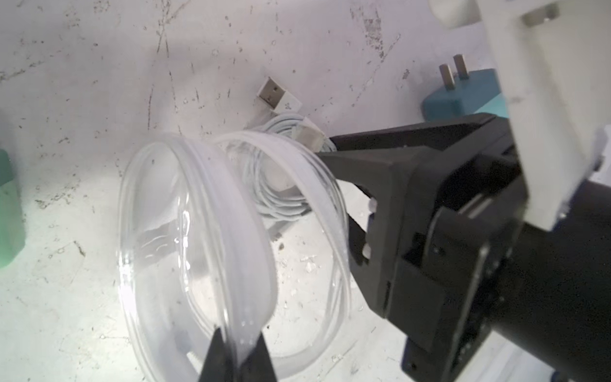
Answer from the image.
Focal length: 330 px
Q: Report the depth value at the teal plug at column 458, row 100. [centimeters] Just the number.
A: 21.8
Q: Tell me whether the surface at column 351, row 101 is closer to the camera than the surface at column 9, row 10.
A: No
Q: Say whether the surface at column 294, row 46 sits closer to the lens than the table at column 36, row 1 does.
A: No
